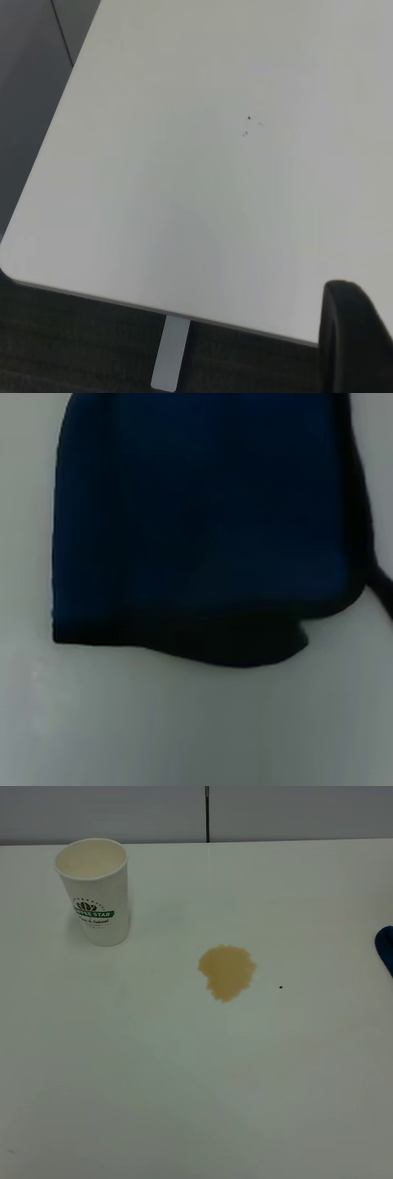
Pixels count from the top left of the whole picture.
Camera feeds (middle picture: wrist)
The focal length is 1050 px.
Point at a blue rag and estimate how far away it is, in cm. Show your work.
Location: (210, 497)
Edges: (54, 504), (369, 504)
Apparent size = 369 - 54 = 315 px
True size ≈ 12.9 cm
Depth = focal length · true size / apparent size = 1050 · 12.9 / 315 = 43.0 cm
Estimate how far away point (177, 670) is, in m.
0.422
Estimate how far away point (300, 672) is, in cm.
42.6
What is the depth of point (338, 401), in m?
0.434
